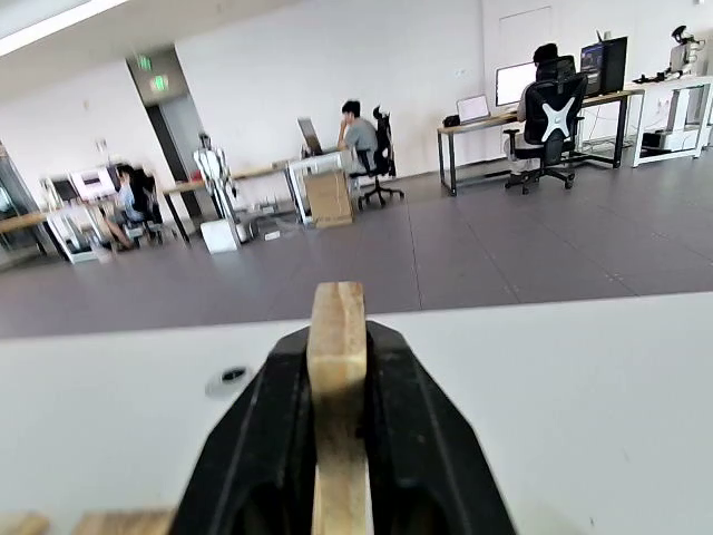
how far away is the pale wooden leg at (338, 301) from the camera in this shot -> approx. 9 cm
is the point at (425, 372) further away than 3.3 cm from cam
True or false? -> true
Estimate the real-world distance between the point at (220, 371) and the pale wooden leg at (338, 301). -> approx. 36 cm
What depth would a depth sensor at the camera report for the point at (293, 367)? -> approx. 7 cm
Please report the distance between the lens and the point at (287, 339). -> approx. 9 cm
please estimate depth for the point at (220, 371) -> approx. 40 cm
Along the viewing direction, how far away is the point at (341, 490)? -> approx. 9 cm
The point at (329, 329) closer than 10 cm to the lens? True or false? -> true
